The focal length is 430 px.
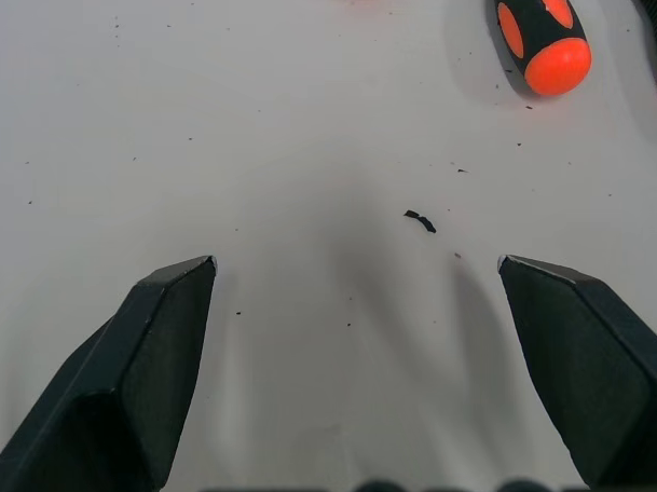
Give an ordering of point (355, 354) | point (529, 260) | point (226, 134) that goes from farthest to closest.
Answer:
point (226, 134) → point (355, 354) → point (529, 260)

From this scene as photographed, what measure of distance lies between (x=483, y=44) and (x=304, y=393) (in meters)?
0.145

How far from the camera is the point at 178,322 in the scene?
0.077 m

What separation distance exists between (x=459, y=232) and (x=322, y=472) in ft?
0.264

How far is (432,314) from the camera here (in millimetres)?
125

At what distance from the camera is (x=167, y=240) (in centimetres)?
13.2

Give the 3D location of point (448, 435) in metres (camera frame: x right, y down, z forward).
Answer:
(0.032, 0.050, 0.112)

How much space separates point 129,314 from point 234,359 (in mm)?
55

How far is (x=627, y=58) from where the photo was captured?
6.38 inches

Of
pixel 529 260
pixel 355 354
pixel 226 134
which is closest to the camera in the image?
pixel 529 260

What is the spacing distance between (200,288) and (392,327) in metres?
0.058

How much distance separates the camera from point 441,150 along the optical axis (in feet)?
0.484

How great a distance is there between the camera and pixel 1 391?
0.373 ft

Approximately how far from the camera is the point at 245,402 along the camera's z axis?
0.376ft

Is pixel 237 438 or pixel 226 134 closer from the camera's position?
pixel 237 438

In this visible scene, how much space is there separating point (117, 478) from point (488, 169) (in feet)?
0.436

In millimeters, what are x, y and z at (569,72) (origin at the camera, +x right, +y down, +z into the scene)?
(83, -60, 148)

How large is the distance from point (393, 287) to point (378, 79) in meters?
0.080

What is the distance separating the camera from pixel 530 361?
91 millimetres

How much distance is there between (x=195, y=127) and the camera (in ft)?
0.488

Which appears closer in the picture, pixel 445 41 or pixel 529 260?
pixel 529 260

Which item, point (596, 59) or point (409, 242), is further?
point (596, 59)

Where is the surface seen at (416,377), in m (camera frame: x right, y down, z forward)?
(0.024, 0.036, 0.118)
